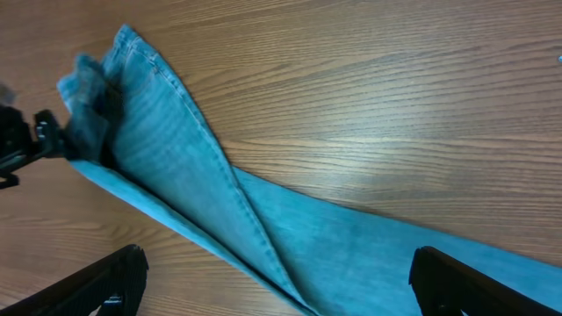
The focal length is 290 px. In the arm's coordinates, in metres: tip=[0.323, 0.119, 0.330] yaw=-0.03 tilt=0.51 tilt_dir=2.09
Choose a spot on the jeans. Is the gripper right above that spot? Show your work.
Jeans: pixel (327, 253)
Where the gripper would land: (344, 181)
Error right in the picture ≈ -0.025 m
Error up in the picture ≈ -0.108 m
Picture right, in the arm's axes = (cos(yaw), sin(yaw)) = (cos(-0.03), sin(-0.03)) = (1.000, -0.030)
Picture up, in the arm's axes = (-sin(yaw), cos(yaw)) = (0.030, 1.000)
Move = error right * picture right + error up * picture up = -0.025 * (1.000, -0.030) + (-0.108) * (0.030, 1.000) = (-0.028, -0.107) m
Target = tip + move = (0.323, 0.119) + (-0.028, -0.107) = (0.295, 0.012) m
Length of the move = sqrt((-0.028)^2 + (-0.107)^2) = 0.111 m
Lined up (within 0.02 m)? 0.111 >= 0.02, so no
